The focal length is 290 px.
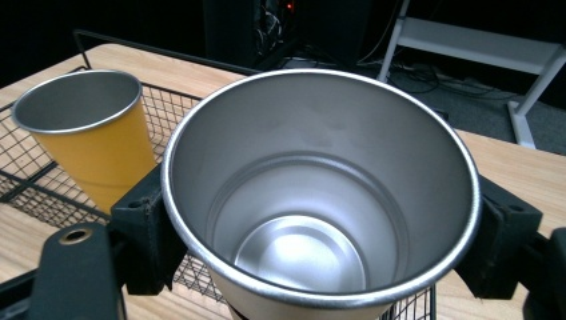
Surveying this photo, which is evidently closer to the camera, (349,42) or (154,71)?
(154,71)

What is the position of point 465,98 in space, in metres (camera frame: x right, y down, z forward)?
(1.067, -0.366, 1.673)

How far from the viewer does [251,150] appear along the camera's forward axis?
10.3 centimetres

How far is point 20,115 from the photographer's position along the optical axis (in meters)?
0.200

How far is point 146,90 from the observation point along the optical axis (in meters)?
0.436

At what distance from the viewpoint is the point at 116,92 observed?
0.253 m

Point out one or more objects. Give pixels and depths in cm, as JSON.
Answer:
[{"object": "silver metal cup", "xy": [314, 194], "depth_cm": 12.4}, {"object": "yellow cup", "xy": [87, 138], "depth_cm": 19.4}]

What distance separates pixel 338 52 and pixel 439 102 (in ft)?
2.094

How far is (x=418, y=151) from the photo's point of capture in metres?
0.089

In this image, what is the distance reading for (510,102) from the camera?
158.9 centimetres

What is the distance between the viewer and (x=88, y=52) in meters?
0.509

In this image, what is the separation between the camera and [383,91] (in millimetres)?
92

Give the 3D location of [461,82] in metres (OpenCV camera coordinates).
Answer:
(1.128, -0.497, 1.807)

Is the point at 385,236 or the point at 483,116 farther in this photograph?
the point at 483,116

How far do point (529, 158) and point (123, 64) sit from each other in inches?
23.95

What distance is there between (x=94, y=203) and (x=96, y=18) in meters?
1.022

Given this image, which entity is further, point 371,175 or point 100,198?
point 100,198

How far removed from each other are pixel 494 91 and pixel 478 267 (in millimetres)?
2133
